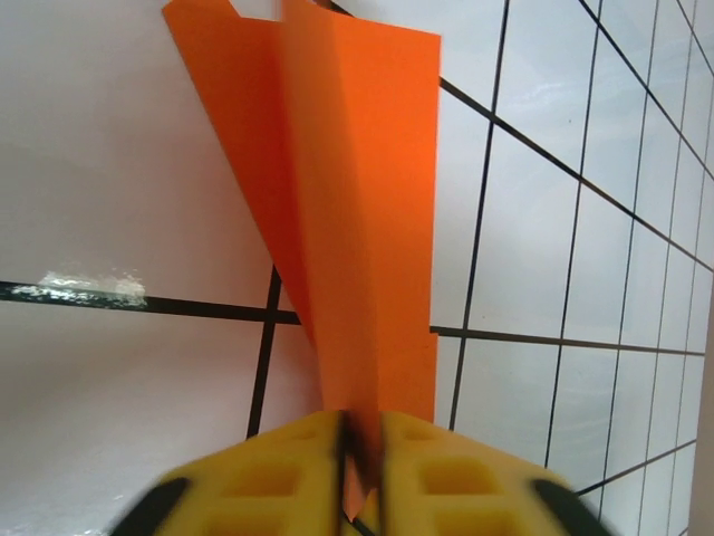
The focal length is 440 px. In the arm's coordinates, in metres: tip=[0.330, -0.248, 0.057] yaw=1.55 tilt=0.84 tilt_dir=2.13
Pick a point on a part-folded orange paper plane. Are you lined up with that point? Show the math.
Part-folded orange paper plane: pixel (350, 101)
Where the gripper would land, going straight down: (249, 382)
Offset right in the image ≈ 0.024 m
Offset up in the image ≈ 0.083 m
Image right, in the arm's axes = (cos(yaw), sin(yaw)) = (cos(1.55), sin(1.55)) = (0.021, 1.000)
Image up, in the arm's axes = (-sin(yaw), cos(yaw)) = (-1.000, 0.021)
Move = offset right · image right + offset up · image up = 0.024 · (0.021, 1.000) + 0.083 · (-1.000, 0.021) = (-0.082, 0.026) m
Target = tip + move = (0.330, -0.248) + (-0.082, 0.026) = (0.248, -0.222) m
Length of the move = √((-0.082)² + 0.026²) = 0.086 m
Lined up (within 0.02 m)? 0.086 ≥ 0.02, so no
